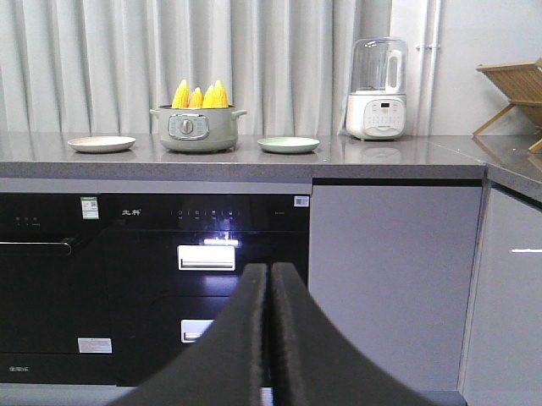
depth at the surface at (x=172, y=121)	1.206 meters
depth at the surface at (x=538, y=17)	1.589 meters
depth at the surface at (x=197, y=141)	1.209 meters
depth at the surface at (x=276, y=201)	1.154 meters
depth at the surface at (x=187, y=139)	1.204 meters
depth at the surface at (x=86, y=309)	1.245 meters
